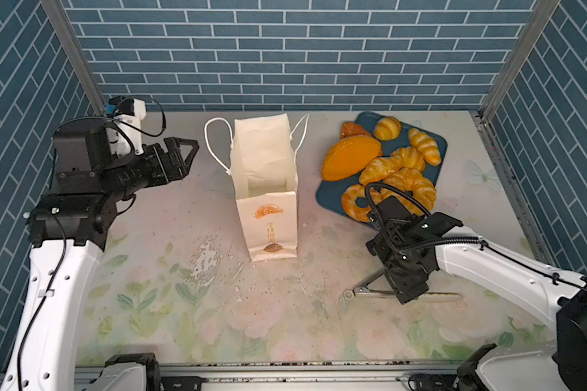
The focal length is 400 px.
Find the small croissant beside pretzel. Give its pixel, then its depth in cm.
(409, 156), 107.9 cm
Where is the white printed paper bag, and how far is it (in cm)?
(264, 155), 96.1 cm
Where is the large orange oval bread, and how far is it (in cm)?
(346, 157), 104.9 cm
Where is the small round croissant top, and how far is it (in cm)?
(387, 128), 115.7 cm
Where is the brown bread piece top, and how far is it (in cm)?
(347, 128), 116.7 cm
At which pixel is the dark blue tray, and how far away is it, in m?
(416, 147), 1.115 m
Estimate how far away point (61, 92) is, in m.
1.068
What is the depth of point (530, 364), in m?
0.535
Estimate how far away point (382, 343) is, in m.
0.823
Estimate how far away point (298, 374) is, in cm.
79.3
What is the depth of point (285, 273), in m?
0.918
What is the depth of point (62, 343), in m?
0.409
